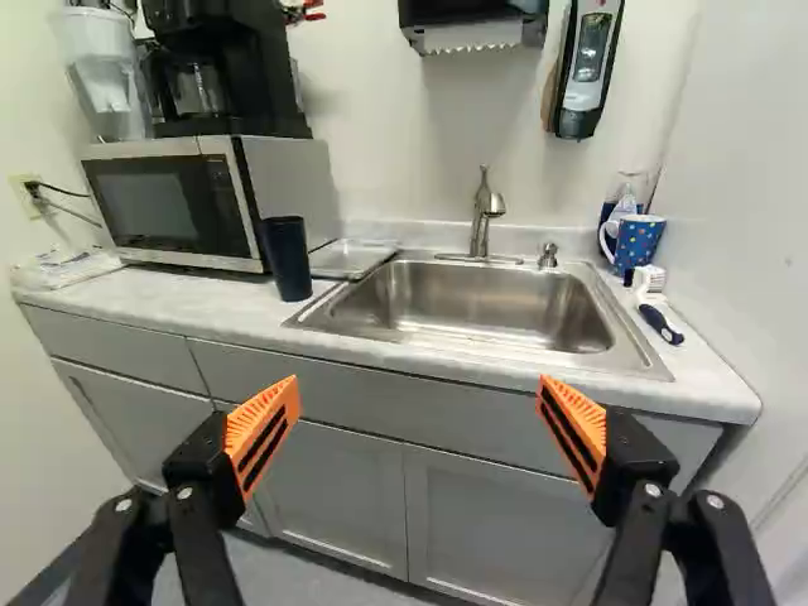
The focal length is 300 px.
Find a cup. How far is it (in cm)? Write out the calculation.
Position in the image: (287, 261)
Edge pixels: (268, 261), (307, 255)
Apparent size = √((307 − 268)² + (261 − 255)²) = 39 px
Real size ≈ 8.1 cm
Distance from the camera = focal length × real size ÷ apparent size = 300 × 8.1 ÷ 39 = 62.3 cm
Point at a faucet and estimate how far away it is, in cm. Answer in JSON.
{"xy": [481, 216], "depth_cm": 79.6}
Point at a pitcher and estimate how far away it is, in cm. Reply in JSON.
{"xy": [101, 77], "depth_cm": 64.5}
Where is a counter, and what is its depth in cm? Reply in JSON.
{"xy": [190, 297], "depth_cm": 68.1}
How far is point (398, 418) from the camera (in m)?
0.538
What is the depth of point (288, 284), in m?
0.635
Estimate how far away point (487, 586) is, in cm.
73.0
